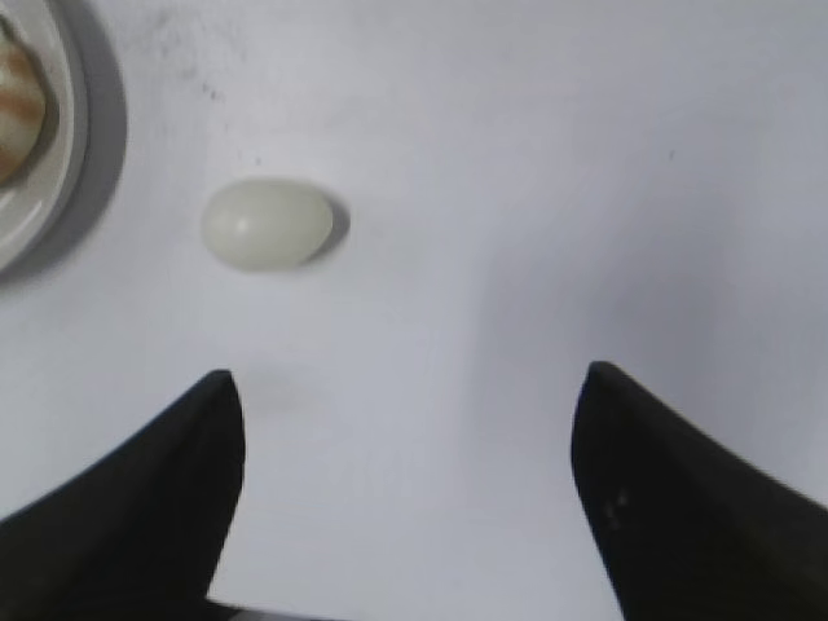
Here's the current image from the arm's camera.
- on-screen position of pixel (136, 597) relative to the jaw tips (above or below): below
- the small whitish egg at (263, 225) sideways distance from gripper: left: 6.0cm
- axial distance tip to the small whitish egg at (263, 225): 15.9cm
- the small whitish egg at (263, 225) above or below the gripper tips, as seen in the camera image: above
